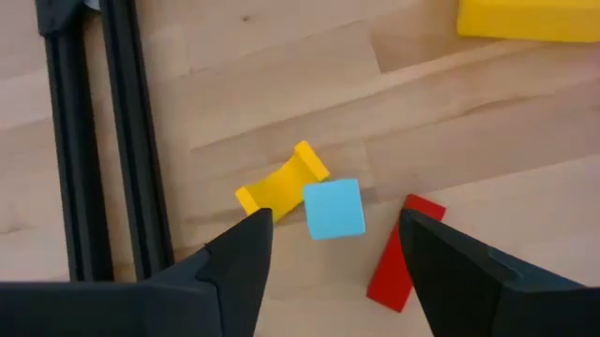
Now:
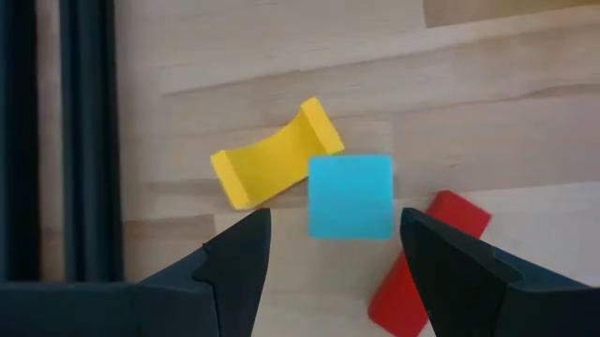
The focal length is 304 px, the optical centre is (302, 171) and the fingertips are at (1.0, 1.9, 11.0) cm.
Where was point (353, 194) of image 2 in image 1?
[334, 207]
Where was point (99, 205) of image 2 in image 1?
[156, 238]
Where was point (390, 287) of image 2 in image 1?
[379, 271]
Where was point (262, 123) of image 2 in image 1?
[268, 162]
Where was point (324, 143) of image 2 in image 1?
[315, 172]
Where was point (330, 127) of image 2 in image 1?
[317, 161]
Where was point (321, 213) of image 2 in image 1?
[317, 223]
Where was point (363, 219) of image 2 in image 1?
[342, 223]
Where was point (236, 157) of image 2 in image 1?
[253, 190]
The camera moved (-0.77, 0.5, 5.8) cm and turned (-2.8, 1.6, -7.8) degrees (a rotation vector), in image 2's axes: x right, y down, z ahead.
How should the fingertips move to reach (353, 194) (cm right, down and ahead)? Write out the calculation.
Match in image 1: (334, 207)
Lens distortion: small
Corrected for the turn = (334, 207) rotated by (2.8, -1.6, 7.8) degrees = (321, 195)
Disparity in x = 321 - 353 = -32 px
Pixels from centre = 321 - 302 = 19 px
Depth = (focal length · move right - pixels from centre · move ahead) / disparity = (304 · (-0.77) - 19 · 5.8) / (-32) = (-234.08 - 110.2) / (-32) = -344.28 / (-32) = 10.8 cm
Right of the camera = (x - centre x) · depth / focal length = (353 - 302) · 10.8 / 304 = 1.8 cm
Down from the camera = (y - centre y) · depth / focal length = (194 - 171) · 10.8 / 304 = 0.8 cm
From the fingertips = (right, down, depth) - fingertips = (1.8, 0.8, 10.8) - (1.0, 1.9, 11.0) = (0.8, -1.1, -0.2) cm
Would the fingertips close on that exact spot? maybe
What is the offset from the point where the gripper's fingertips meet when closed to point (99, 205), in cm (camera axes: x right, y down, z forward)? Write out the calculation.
Match in image 1: (156, 238)
Lens distortion: small
Corrected for the turn = (156, 238) rotated by (2.8, -1.6, 7.8) degrees = (140, 202)
Disparity in x = 140 - 99 = 41 px
Pixels from centre = 140 - 302 = -162 px
Depth = (focal length · move right - pixels from centre · move ahead) / disparity = (304 · (-0.77) - (-162) · 5.8) / 41 = (-234.08 - (-939.6)) / 41 = 705.52 / 41 = 17.2 cm
Right of the camera = (x - centre x) · depth / focal length = (99 - 302) · 17.2 / 304 = -11.5 cm
Down from the camera = (y - centre y) · depth / focal length = (205 - 171) · 17.2 / 304 = 1.9 cm
From the fingertips = (right, down, depth) - fingertips = (-11.5, 1.9, 17.2) - (1.0, 1.9, 11.0) = (-12.5, 0.0, 6.2) cm
Would the fingertips close on that exact spot? no
